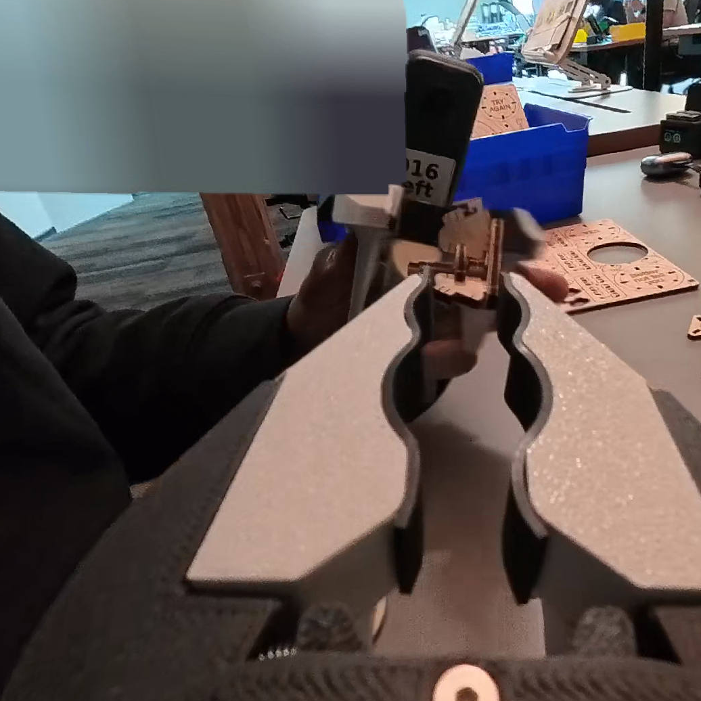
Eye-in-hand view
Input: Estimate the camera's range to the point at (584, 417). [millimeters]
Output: 82 mm.
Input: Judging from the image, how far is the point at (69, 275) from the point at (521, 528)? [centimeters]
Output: 41.1 cm.
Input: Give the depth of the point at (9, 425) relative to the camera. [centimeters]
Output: 27.2 cm.
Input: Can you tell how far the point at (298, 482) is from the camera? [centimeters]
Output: 8.0 cm.
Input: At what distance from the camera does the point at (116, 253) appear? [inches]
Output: 146.9 in.
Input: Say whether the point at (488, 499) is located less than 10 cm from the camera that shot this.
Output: No.
